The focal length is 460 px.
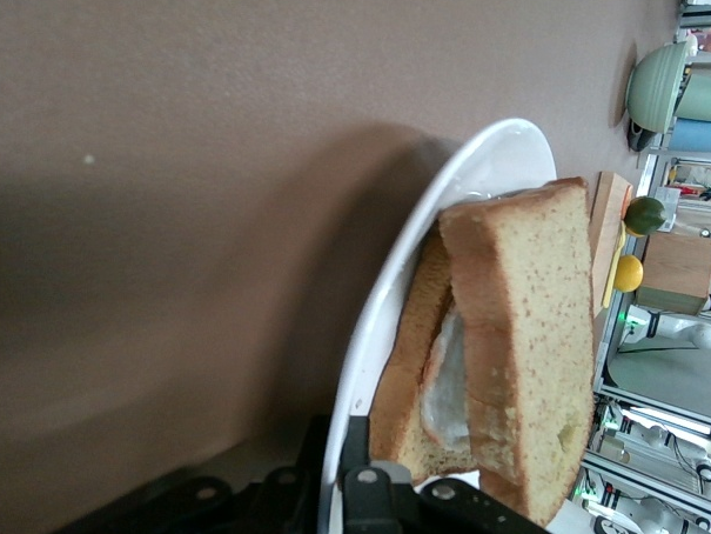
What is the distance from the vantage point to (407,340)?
6.92 inches

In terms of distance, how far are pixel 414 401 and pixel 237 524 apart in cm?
8.8

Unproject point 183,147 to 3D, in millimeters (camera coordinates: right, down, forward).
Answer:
(-36, -25, 97)

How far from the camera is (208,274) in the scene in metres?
0.11

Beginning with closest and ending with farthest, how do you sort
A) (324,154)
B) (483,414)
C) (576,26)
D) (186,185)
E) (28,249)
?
(28,249), (186,185), (324,154), (483,414), (576,26)

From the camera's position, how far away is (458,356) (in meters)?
0.17

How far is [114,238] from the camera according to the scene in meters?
0.09

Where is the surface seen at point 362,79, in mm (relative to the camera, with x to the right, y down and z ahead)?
(2, -58, 140)

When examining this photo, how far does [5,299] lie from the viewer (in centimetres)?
7.7

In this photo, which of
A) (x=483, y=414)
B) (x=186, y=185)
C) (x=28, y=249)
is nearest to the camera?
(x=28, y=249)

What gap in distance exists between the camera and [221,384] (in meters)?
0.12

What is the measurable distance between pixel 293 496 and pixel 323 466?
0.01m

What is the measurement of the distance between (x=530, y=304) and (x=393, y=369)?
0.06m

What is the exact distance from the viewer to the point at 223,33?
99 mm

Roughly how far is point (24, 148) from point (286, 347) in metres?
0.08

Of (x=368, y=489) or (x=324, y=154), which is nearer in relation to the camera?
(x=368, y=489)

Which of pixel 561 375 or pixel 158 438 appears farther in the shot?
pixel 561 375

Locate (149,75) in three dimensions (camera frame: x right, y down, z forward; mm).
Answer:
(-39, -37, 88)

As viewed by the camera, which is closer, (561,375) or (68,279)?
(68,279)

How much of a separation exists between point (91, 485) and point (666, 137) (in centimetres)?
110.2

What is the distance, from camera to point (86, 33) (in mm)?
78

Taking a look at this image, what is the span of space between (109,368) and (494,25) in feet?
0.70

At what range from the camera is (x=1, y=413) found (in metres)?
0.08
